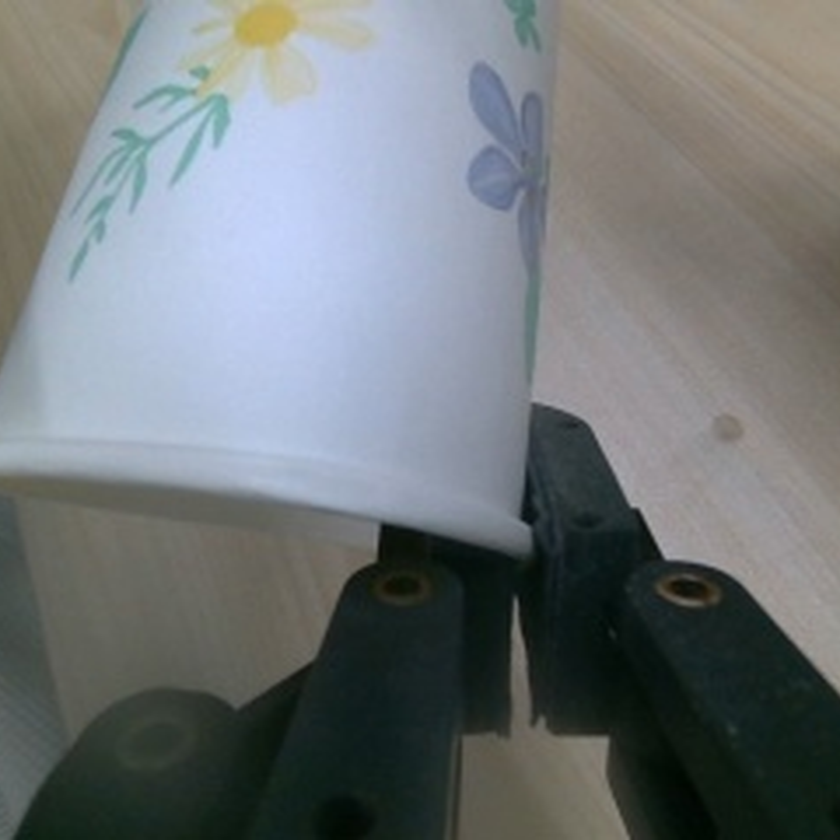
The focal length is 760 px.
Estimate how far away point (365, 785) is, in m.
0.049
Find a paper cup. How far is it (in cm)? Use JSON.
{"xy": [264, 376], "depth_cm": 6.7}
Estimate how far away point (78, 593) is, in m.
0.171
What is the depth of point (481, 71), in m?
0.083
